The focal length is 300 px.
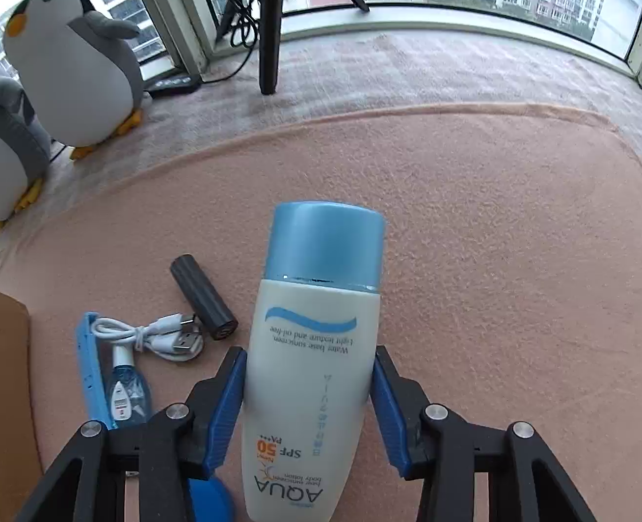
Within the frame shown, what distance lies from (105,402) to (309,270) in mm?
140

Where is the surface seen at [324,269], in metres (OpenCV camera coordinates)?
(0.001, 0.003, 0.099)

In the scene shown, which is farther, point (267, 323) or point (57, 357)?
point (57, 357)

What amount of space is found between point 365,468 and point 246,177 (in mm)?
190

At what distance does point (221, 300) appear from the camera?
15.1 centimetres

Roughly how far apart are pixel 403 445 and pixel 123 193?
10.12 inches

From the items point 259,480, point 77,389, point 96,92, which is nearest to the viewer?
point 259,480

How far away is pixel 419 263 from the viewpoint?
161 millimetres

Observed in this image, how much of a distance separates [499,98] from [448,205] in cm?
16.0

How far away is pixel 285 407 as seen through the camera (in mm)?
93

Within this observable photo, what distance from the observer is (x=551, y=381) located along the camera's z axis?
124mm

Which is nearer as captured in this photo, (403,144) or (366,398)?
(366,398)

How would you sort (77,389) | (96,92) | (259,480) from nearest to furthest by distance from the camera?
(259,480)
(77,389)
(96,92)

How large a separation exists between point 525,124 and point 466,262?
0.16 meters

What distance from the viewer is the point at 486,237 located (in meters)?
0.16

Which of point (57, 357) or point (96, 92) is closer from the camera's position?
point (57, 357)

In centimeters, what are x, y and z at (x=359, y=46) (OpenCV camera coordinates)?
(4.5, -23.5, 27.1)

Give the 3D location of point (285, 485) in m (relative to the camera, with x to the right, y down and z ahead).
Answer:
(-0.012, 0.083, 0.089)

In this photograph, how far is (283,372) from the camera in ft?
0.31

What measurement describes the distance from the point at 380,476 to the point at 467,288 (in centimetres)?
10.8

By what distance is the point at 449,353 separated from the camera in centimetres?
13.9

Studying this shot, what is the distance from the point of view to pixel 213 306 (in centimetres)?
14.7

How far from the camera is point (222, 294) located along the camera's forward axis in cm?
16.4
